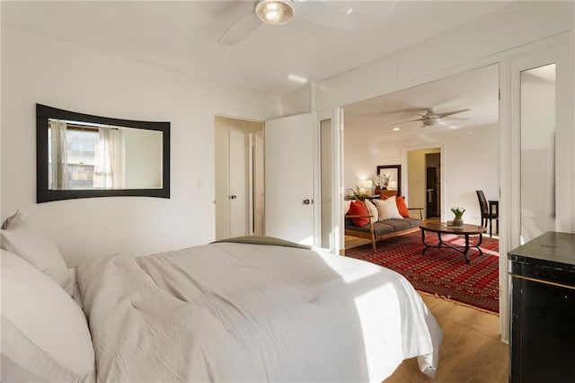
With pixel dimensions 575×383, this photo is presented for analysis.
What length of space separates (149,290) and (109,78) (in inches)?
96.4

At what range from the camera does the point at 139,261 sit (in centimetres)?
183

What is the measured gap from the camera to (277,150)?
12.7 feet

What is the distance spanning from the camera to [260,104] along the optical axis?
3.99 meters

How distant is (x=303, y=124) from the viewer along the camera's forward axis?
366cm

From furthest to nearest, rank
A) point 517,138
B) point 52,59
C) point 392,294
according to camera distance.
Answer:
1. point 52,59
2. point 517,138
3. point 392,294

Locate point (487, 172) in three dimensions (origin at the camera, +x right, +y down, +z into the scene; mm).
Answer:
(4389, -424, 6234)

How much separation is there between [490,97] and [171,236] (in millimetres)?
4807

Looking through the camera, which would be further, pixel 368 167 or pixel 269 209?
pixel 368 167

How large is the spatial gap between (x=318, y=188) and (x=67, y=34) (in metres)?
2.88

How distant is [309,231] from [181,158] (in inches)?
70.2

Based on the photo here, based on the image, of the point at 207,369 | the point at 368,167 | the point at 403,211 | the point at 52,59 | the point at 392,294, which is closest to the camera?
the point at 207,369

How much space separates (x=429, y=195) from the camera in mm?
8312

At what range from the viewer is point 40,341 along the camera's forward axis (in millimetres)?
759

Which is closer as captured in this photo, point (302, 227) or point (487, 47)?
point (487, 47)

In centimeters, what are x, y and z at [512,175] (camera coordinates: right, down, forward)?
(164, -11, 207)

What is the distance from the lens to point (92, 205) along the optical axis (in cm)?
267

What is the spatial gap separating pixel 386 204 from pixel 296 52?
3585 mm

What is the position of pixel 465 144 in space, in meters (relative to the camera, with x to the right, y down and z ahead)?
(4.09, -1.08, 6.52)

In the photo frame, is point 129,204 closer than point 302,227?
Yes

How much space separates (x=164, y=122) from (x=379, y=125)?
4.38 meters

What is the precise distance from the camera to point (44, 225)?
242cm

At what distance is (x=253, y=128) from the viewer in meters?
5.09
